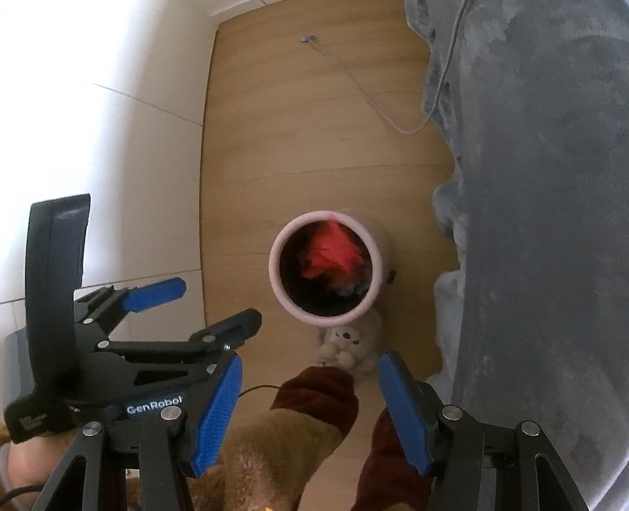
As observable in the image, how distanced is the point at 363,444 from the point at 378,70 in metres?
0.941

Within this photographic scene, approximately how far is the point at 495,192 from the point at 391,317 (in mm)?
450

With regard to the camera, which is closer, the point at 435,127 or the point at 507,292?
the point at 507,292

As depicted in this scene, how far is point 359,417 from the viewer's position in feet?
1.989

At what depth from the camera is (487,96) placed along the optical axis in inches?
6.55

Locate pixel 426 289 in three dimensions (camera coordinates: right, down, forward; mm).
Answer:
(238, 69, 568)

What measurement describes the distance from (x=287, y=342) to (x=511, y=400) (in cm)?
59.6

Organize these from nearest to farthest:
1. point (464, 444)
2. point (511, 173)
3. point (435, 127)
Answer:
point (464, 444), point (511, 173), point (435, 127)

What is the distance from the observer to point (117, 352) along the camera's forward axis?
11.5cm

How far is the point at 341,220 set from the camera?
1.328ft

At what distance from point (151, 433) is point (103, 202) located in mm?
621

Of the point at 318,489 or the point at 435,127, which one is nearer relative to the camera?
the point at 435,127

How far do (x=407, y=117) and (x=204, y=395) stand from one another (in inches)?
25.86

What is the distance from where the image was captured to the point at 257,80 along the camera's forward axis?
0.706 meters

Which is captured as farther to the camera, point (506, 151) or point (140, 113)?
point (140, 113)

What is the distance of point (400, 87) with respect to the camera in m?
0.571

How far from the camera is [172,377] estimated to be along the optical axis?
113 millimetres

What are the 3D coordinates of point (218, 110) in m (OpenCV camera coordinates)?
(-0.288, -0.451, 0.755)

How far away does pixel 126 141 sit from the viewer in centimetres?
53.3

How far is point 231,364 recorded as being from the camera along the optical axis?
10.2 centimetres

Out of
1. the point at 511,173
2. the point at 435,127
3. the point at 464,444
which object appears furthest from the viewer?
the point at 435,127

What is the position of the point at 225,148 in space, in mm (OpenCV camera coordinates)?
(-248, -310, 743)

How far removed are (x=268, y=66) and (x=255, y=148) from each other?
0.273 m
